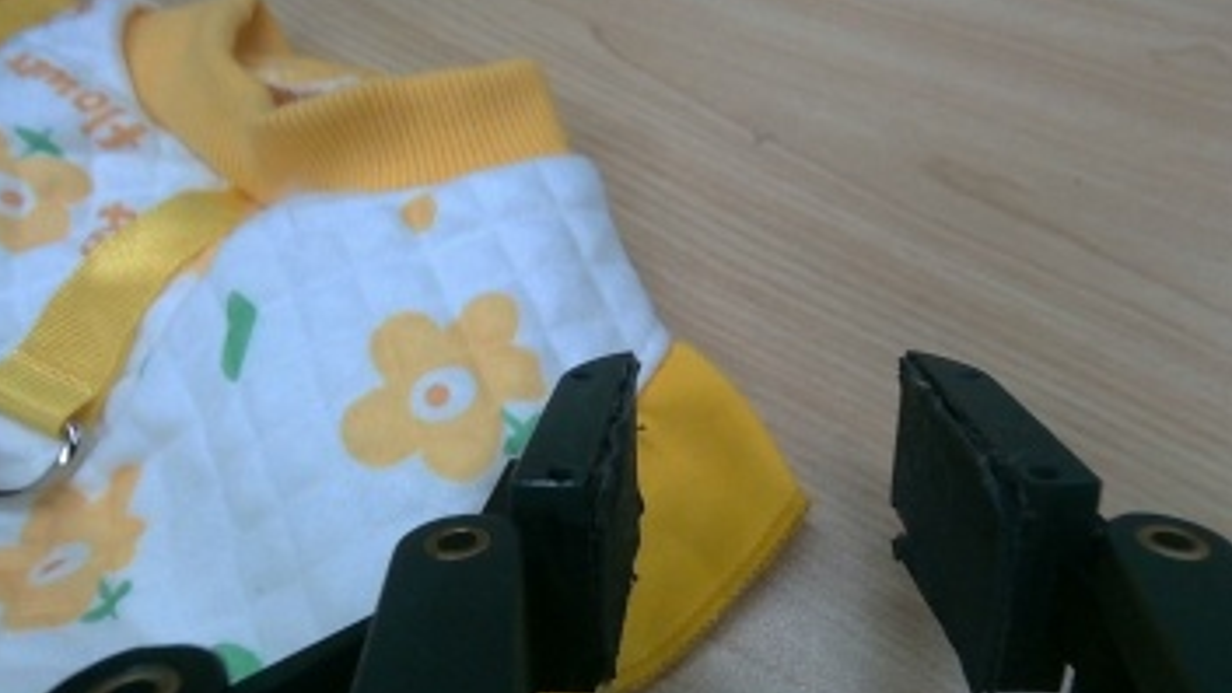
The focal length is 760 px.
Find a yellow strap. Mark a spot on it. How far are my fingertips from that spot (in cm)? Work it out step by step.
Where the fingertips would meet: at (765, 425), depth ≈ 11.2 cm
Yellow strap: at (43, 386), depth ≈ 12.6 cm
Ahead = object depth - fingertip depth = 12.6 - 11.2 = 1.4 cm
Right of the fingertips ≈ -11.9 cm
Down from the fingertips ≈ -0.5 cm
Straight-line distance = sqrt(ahead^2 + right^2 + down^2) = sqrt(1.4^2 + (-11.9)^2 + (-0.5)^2) = 12.0 cm
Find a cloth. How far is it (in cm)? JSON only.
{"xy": [355, 351], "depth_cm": 11.2}
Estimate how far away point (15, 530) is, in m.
0.120
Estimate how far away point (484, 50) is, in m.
0.184
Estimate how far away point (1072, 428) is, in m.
0.124
